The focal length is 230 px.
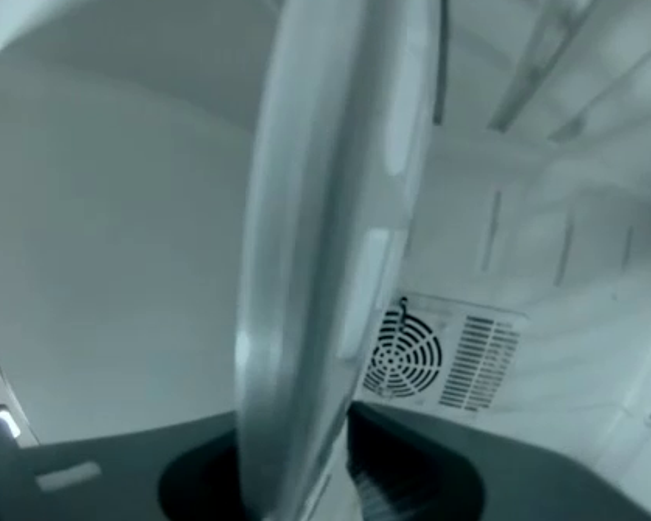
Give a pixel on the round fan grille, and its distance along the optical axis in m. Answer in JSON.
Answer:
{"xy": [401, 355], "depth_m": 0.167}

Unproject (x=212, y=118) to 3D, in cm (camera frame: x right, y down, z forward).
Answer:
(-7.2, -9.3, 13.4)

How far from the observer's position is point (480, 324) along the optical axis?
0.15 metres

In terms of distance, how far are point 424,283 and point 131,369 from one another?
0.666 feet

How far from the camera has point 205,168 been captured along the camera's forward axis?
0.461ft

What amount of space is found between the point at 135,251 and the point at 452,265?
19.8 cm

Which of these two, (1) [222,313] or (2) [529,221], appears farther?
(1) [222,313]

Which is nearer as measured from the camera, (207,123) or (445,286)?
(207,123)

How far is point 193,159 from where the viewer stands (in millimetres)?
132

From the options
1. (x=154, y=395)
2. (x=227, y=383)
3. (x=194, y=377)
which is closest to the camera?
(x=154, y=395)

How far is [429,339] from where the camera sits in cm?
16.1

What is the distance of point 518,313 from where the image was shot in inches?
5.45

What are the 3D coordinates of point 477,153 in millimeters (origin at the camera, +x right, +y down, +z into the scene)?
(99, -73, 136)

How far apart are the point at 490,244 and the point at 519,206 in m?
0.03

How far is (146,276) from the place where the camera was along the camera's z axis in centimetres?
11.7

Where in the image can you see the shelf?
[320,215]

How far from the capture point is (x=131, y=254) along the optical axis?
0.354 ft

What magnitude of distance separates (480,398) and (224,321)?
0.722 feet

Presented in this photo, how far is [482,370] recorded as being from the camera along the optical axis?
0.497 feet
